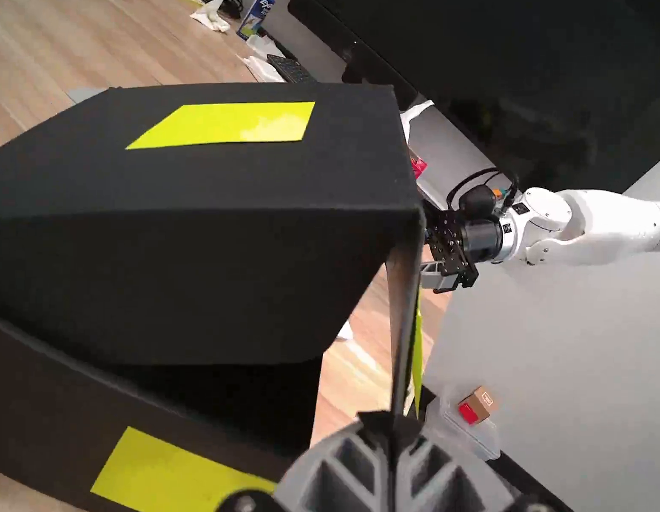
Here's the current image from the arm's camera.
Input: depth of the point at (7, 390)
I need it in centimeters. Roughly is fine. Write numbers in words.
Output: eighteen centimetres
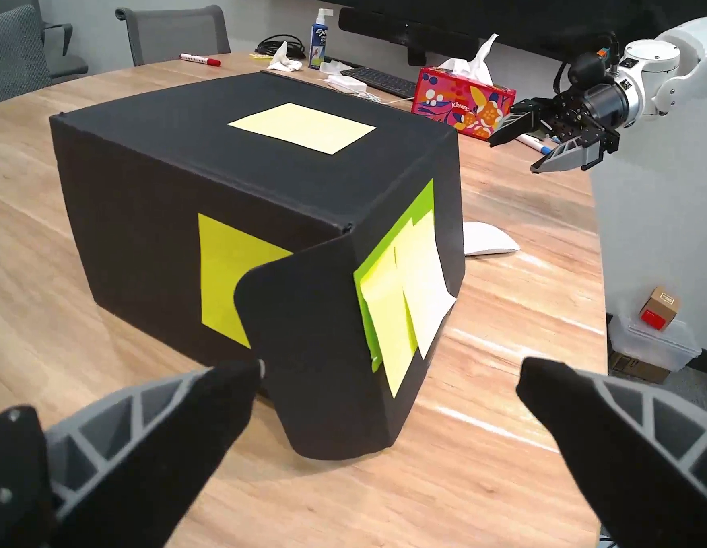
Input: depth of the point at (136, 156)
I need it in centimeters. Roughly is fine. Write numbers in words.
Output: twenty centimetres
